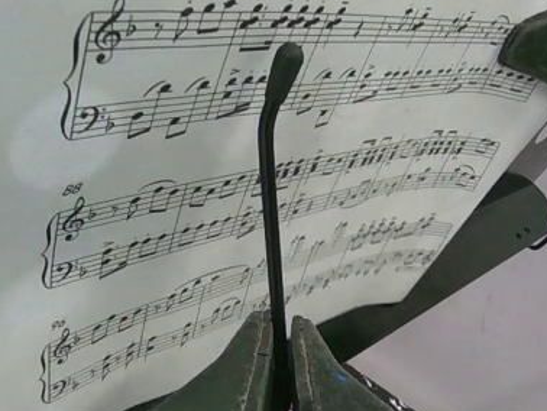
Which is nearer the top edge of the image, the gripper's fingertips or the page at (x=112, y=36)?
The page at (x=112, y=36) is nearer the top of the image than the gripper's fingertips.
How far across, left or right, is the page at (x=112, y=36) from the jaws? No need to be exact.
It's 25 millimetres to the left.
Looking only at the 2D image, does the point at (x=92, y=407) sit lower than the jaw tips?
Yes.
